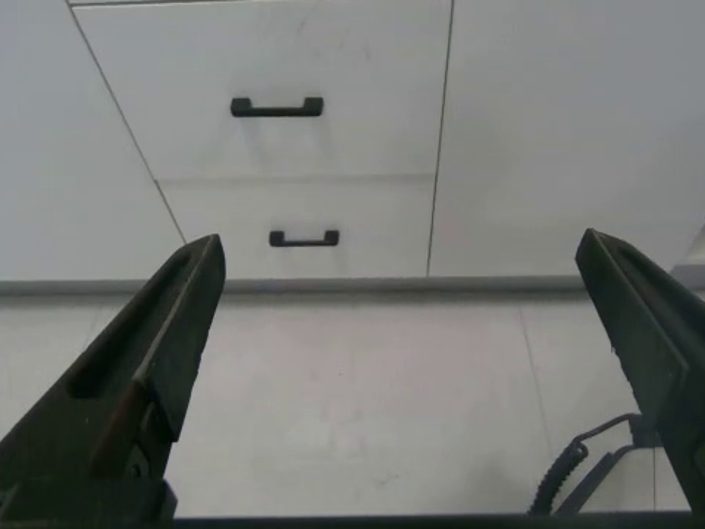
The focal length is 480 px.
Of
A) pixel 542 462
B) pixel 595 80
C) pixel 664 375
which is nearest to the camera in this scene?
pixel 664 375

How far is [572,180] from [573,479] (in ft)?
1.386

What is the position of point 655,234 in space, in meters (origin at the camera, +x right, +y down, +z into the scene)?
(0.438, -0.044, 0.676)

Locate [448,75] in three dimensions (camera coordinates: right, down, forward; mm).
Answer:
(102, -201, 509)

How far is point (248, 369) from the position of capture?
781mm

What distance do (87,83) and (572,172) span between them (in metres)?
0.576

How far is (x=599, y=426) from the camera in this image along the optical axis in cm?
70.1

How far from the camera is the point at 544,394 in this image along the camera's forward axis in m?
0.736

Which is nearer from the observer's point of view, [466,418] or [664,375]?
[664,375]

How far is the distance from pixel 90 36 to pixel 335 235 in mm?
367

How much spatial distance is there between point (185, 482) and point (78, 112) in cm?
50.4

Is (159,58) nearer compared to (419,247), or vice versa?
(159,58)

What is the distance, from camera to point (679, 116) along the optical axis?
0.532 metres

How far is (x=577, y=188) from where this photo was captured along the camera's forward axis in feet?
2.026

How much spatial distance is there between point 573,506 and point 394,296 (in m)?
0.417

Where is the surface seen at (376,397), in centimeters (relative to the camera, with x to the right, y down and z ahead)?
(3.8, 20.6, 74.4)

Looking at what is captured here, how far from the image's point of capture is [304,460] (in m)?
0.695

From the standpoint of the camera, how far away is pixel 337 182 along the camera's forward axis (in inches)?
24.79

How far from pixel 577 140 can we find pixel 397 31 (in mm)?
253

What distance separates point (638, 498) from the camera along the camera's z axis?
0.644 metres

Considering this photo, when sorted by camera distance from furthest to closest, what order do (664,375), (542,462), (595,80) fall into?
(542,462), (595,80), (664,375)

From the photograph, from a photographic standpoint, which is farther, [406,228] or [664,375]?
[406,228]

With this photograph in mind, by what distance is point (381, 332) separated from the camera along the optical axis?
0.813m
